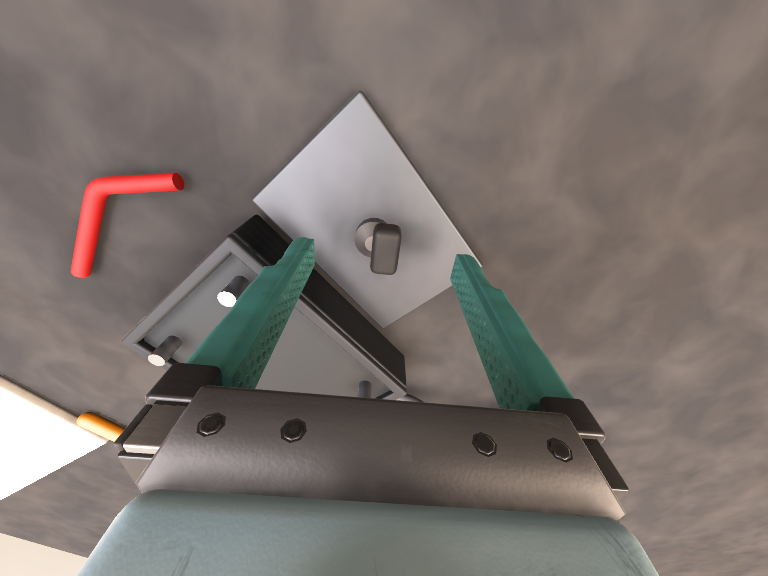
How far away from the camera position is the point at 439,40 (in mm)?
141

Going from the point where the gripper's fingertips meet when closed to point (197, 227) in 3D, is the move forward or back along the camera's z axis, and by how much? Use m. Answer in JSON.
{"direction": "forward", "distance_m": 0.024}

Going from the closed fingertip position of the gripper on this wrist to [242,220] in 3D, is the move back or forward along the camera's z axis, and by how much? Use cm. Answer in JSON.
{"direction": "forward", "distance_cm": 2.1}

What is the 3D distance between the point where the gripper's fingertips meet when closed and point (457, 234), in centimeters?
5.4

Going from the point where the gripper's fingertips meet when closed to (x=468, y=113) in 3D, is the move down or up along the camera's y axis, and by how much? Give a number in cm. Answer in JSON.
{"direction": "up", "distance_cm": 7.8}

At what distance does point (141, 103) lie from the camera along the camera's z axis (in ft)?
0.509

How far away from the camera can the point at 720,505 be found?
0.385 meters

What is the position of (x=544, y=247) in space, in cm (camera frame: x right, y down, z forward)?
(11.0, -2.8, 19.6)

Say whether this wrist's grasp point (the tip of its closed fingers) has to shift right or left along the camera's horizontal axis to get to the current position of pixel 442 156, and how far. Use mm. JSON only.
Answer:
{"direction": "right", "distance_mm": 34}

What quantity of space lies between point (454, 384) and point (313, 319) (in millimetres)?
158

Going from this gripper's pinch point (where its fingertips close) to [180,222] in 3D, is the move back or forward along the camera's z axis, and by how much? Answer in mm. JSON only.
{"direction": "forward", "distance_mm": 22}

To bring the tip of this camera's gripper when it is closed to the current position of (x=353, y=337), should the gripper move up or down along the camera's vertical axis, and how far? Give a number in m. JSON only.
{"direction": "down", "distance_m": 0.050}

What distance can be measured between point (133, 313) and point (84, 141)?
125 millimetres

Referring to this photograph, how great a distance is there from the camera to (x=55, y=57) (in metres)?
0.145

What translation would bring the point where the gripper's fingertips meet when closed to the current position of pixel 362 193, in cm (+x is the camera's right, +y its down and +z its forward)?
(-1.3, -4.0, 0.5)

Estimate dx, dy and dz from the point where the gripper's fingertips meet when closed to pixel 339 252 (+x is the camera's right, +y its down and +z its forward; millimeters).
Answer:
(-30, -7, 26)

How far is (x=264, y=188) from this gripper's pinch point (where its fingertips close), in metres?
0.084

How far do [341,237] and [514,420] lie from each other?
5.93 inches

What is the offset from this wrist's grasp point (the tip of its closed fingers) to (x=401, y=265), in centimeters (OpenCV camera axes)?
(1.2, 0.1, 3.0)

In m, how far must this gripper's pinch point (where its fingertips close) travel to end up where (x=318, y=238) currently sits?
0.050
